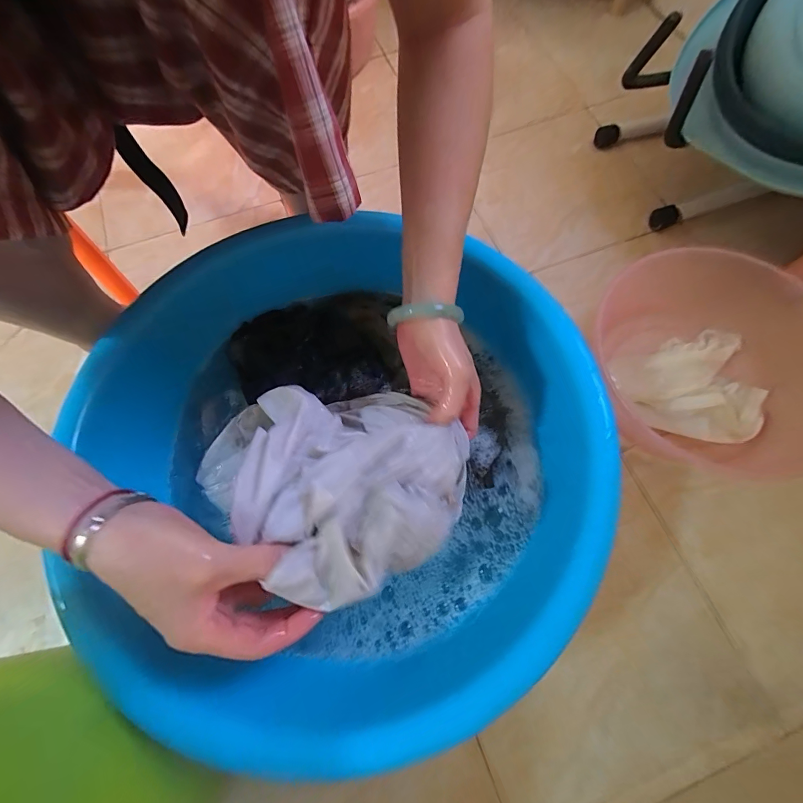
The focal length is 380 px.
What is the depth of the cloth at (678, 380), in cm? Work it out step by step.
Endpoints: (617, 390), (768, 391)
True span: about 19.7 cm
Span in pixels = sqrt((768 - 617)^2 + (391 - 390)^2) = 151 px
Distance = focal length * true span / span in pixels = 380 * 19.7 / 151 = 49.6 cm
